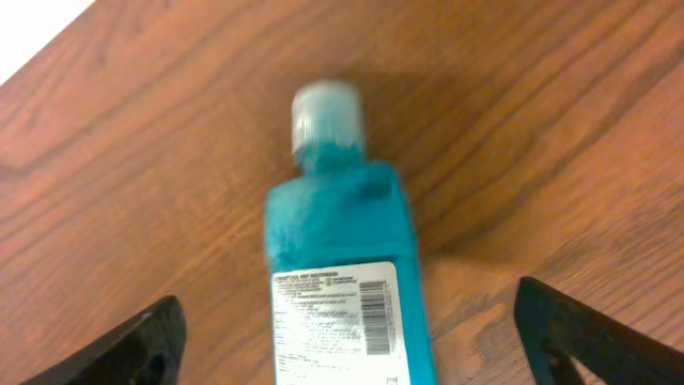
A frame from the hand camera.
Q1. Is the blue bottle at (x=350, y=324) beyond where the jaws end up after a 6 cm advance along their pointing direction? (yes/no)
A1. No.

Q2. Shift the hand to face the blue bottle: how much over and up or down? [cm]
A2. Roughly 0.4 cm right and 2.9 cm down.

